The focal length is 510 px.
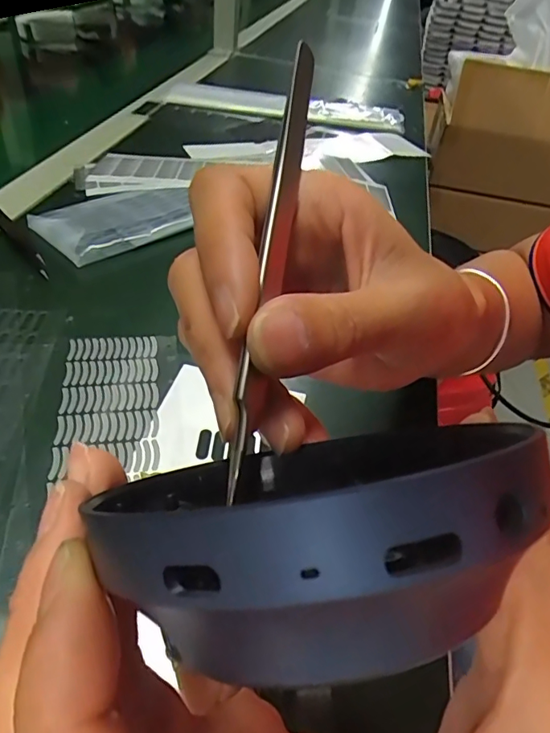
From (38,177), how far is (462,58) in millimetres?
1116

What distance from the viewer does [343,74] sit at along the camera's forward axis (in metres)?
2.155

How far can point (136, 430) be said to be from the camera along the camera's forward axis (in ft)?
0.916

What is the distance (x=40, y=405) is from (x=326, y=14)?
2.328 m

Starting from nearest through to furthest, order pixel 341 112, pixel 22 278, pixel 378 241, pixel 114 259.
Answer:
pixel 378 241 < pixel 22 278 < pixel 114 259 < pixel 341 112

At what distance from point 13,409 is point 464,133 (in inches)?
47.72

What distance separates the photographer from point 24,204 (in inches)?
20.22

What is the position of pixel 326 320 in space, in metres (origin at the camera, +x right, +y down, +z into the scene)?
(0.014, -0.013, 0.140)

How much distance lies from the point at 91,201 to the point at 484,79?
3.579ft

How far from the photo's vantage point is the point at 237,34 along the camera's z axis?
101.5cm

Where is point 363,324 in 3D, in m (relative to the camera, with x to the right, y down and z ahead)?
(0.025, -0.012, 0.146)

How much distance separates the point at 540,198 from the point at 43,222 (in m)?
1.184

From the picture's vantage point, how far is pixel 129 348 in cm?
32.4

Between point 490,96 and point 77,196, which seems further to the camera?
point 490,96

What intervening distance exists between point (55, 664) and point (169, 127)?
673 millimetres

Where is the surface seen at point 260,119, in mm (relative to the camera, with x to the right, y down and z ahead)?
(-20, -327, 679)

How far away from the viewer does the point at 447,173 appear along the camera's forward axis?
118.3 centimetres

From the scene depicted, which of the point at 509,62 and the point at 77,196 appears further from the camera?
the point at 509,62

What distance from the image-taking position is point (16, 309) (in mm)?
341

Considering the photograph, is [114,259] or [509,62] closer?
[114,259]

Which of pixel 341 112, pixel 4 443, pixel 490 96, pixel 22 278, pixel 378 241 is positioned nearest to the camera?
pixel 378 241

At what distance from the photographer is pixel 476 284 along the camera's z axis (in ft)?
1.071

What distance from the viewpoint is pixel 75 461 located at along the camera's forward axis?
0.396 feet
